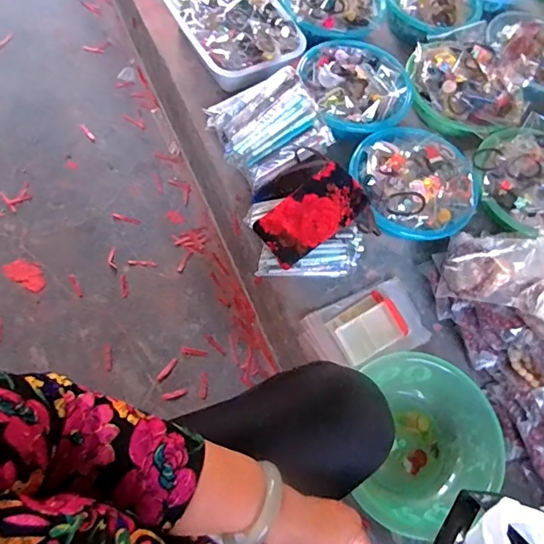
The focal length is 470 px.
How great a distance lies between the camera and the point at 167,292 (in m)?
0.957

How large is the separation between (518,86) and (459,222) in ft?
1.147

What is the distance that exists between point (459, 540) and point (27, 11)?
57.82 inches

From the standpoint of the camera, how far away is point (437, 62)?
908 millimetres

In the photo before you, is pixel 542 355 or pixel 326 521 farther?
pixel 542 355

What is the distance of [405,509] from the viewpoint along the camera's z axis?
65.5 cm

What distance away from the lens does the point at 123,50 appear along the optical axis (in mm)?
1187

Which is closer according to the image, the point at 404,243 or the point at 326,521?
the point at 326,521

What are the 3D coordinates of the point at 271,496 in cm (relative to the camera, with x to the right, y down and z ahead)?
(0.0, 18.7, 39.1)

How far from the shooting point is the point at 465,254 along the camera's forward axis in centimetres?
77.7

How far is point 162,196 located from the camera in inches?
41.08

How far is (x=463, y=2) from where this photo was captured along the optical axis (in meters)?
1.041

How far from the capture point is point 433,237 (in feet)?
2.628

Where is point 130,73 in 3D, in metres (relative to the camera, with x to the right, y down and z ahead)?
(-0.355, -0.496, 1.175)

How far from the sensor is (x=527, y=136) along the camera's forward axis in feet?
2.904

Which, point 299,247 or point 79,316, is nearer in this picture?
point 299,247

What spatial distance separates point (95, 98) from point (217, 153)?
18.50 inches

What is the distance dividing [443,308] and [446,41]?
0.567 m

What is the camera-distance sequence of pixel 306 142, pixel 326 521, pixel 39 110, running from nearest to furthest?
pixel 326 521 < pixel 306 142 < pixel 39 110

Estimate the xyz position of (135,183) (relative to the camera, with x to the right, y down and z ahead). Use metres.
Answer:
(-0.305, -0.198, 1.052)

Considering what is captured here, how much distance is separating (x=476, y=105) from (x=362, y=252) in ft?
1.259

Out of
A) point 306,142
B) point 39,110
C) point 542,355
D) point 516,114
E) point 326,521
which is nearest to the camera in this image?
point 326,521

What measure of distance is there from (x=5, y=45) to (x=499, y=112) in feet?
3.777
